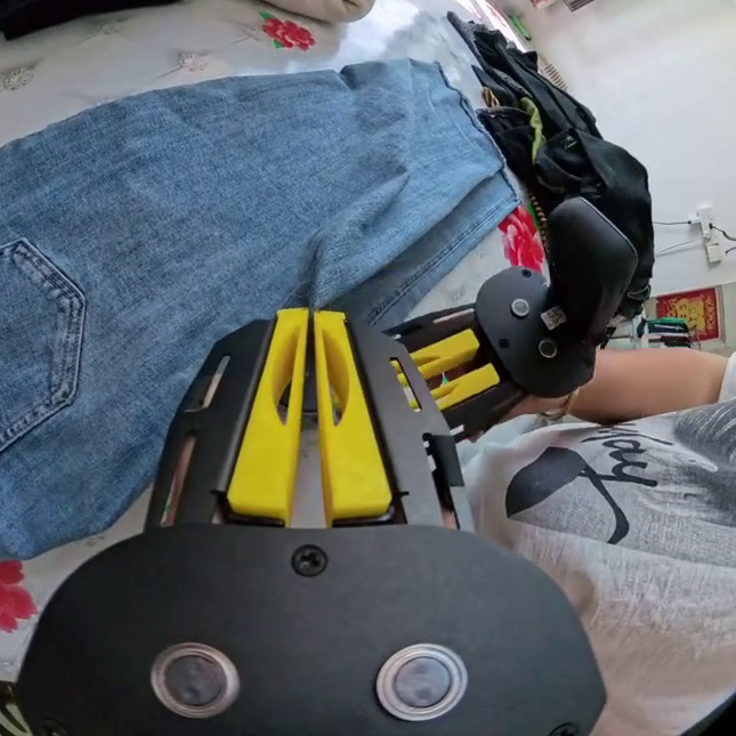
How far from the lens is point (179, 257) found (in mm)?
201

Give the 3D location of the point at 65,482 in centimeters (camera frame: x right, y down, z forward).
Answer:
(-19.1, 8.7, 14.4)

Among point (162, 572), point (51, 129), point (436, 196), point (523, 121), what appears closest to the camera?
point (162, 572)

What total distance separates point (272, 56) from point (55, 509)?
48.4 cm

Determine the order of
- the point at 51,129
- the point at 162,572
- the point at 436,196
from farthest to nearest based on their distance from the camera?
the point at 436,196 > the point at 51,129 > the point at 162,572

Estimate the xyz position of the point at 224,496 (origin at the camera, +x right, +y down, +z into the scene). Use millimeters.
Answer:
(-31, 30, 65)

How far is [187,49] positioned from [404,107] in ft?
0.96

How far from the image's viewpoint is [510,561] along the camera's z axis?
0.184 ft

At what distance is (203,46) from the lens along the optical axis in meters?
0.19

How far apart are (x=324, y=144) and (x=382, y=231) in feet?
0.38

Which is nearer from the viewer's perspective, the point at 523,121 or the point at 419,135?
the point at 419,135

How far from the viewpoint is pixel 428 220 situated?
35.7cm

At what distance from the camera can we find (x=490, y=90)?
54.1cm

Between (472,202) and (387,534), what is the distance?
1.649 feet

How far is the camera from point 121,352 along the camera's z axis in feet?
0.58

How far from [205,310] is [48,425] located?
142 millimetres

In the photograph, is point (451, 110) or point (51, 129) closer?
point (51, 129)

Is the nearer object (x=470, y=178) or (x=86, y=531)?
(x=86, y=531)

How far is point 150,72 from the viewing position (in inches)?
6.46

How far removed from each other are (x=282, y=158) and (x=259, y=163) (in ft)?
0.09

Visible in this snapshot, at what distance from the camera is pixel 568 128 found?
542mm

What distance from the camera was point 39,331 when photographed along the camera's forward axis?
0.13m

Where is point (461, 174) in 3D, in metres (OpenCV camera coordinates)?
(0.153, -0.284, 0.421)
